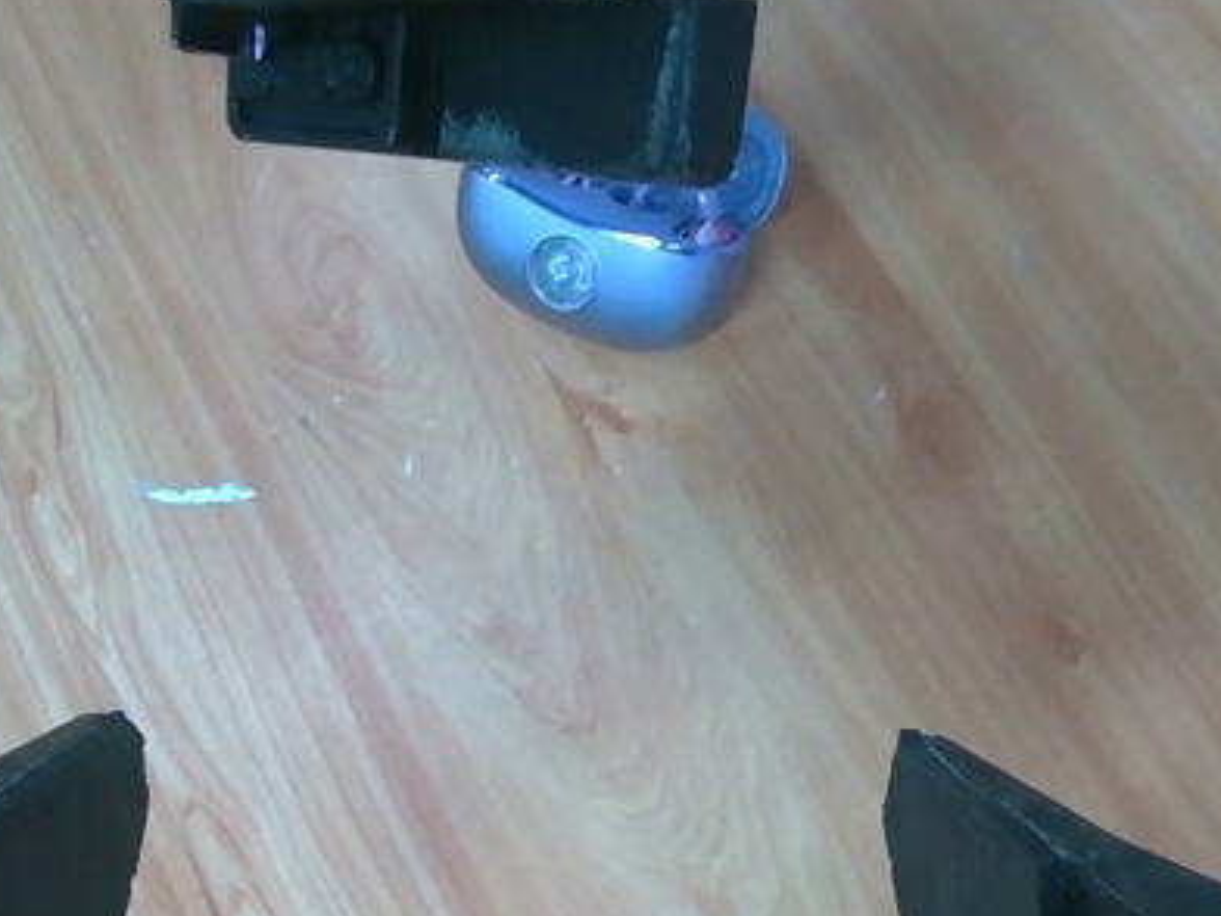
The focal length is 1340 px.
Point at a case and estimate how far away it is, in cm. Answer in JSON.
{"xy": [621, 257], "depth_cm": 26.8}
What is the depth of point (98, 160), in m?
0.340
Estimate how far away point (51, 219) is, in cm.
34.1
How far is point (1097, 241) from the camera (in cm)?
27.6
